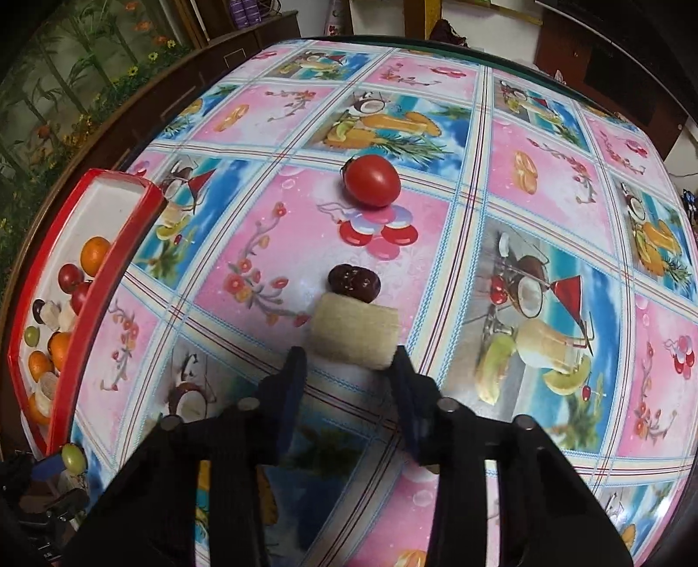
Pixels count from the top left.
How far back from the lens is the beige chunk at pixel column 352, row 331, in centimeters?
11 cm
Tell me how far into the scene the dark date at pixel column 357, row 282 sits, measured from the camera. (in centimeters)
13 cm
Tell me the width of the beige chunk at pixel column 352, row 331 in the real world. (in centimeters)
4 cm
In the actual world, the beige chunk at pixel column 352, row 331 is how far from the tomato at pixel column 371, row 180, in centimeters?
8 cm
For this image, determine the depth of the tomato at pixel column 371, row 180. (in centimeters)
14 cm
